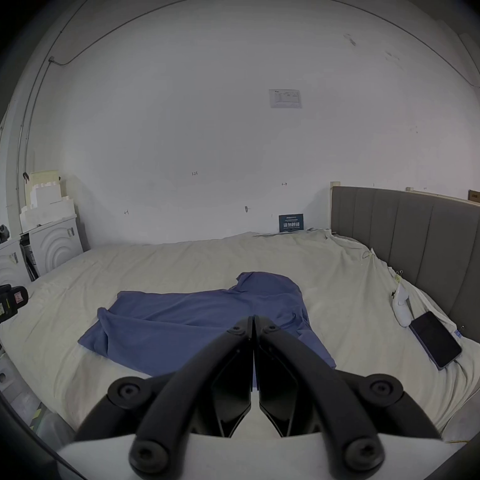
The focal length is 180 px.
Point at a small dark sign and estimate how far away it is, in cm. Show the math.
Location: (288, 222)
Endpoints: (279, 223), (303, 222)
Size in the image = √((303 - 279)² + (223 - 222)²) = 24 px
Physical size ≈ 17.6 cm
Depth = focal length · physical size / size in the image = 180 · 17.6 / 24 = 132.0 cm
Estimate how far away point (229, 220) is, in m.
1.23
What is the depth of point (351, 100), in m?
0.96
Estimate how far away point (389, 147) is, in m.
1.07
